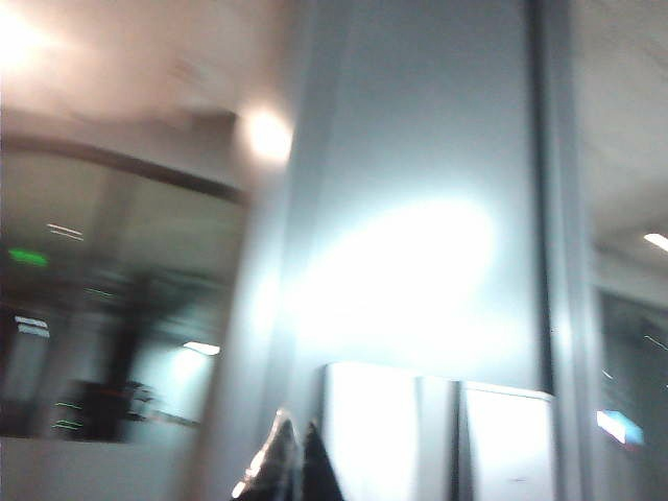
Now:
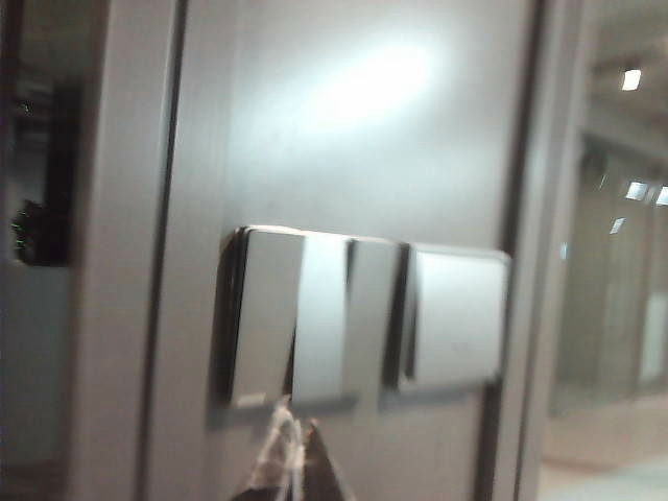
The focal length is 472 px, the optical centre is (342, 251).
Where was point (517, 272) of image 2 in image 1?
[561, 415]
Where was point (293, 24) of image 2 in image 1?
[364, 220]
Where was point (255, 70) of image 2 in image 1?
[339, 250]
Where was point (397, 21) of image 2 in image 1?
[436, 214]
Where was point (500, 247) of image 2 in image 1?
[542, 390]
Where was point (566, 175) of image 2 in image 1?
[591, 327]
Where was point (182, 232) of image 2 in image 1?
[287, 364]
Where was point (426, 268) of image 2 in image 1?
[477, 404]
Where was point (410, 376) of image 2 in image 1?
out of view
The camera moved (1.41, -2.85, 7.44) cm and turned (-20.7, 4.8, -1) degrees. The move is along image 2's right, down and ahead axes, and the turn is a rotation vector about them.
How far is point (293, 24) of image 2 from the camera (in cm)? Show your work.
Same point in image 1: (364, 220)
Lens distortion: small
Corrected for the turn = (364, 220) rotated by (20.7, -4.8, 1) degrees = (326, 36)
Shift in x = 326 - 293 = 33 px
Pixels from centre = 326 - 342 = -16 px
Depth = (focal length * move right - pixels from centre * move ahead) / shift = (472 * 1.41 - (-16) * 7.44) / 33 = (665.52 - (-119.04)) / 33 = 784.56 / 33 = 23.8 cm
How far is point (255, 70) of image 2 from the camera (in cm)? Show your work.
Same point in image 1: (339, 250)
Lens distortion: small
Corrected for the turn = (339, 250) rotated by (20.7, -4.8, 1) degrees = (299, 71)
Shift in x = 299 - 255 = 44 px
Pixels from centre = 299 - 342 = -43 px
Depth = (focal length * move right - pixels from centre * move ahead) / shift = (472 * 1.41 - (-43) * 7.44) / 44 = (665.52 - (-319.92)) / 44 = 985.44 / 44 = 22.4 cm
